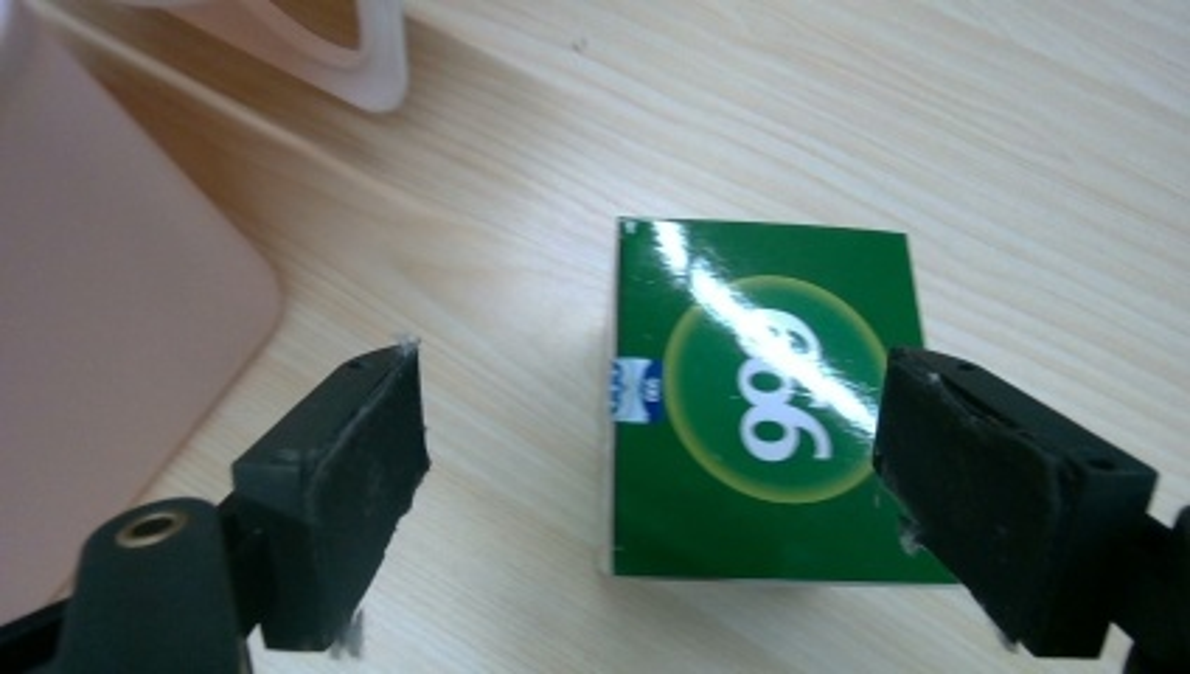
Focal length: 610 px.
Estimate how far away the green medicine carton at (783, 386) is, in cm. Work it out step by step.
Real span ≈ 8.3 cm
Endpoints: (778, 577), (788, 226)
Span in pixels = √((788 - 778)² + (577 - 226)²) = 351 px
Depth = focal length × real span / span in pixels = 610 × 8.3 / 351 = 14.4 cm
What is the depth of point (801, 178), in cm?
25.0
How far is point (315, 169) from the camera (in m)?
0.24
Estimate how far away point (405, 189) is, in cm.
24.2
